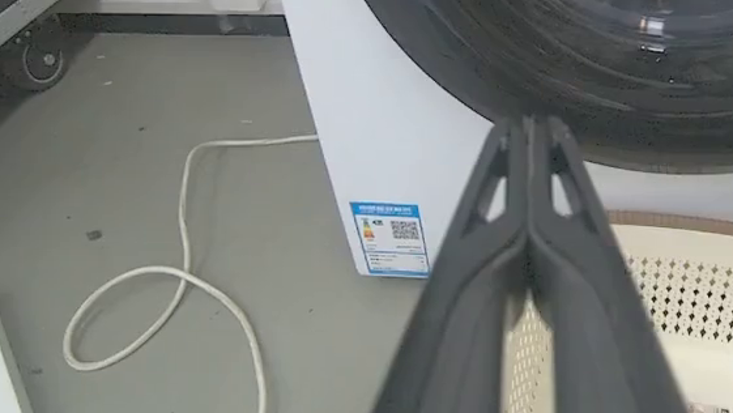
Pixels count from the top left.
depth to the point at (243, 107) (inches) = 42.8
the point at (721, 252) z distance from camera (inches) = 21.2
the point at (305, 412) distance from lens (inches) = 26.8
